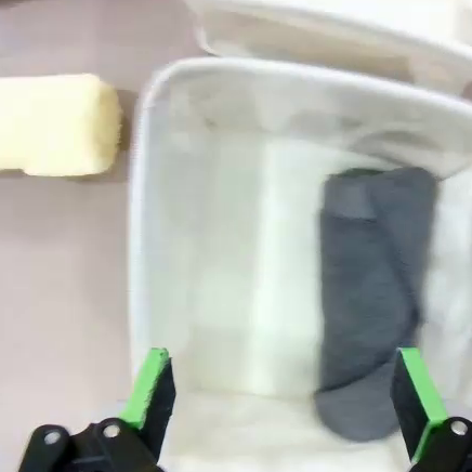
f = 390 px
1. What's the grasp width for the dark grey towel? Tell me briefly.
The real-world width of the dark grey towel is close to 2.7 inches.
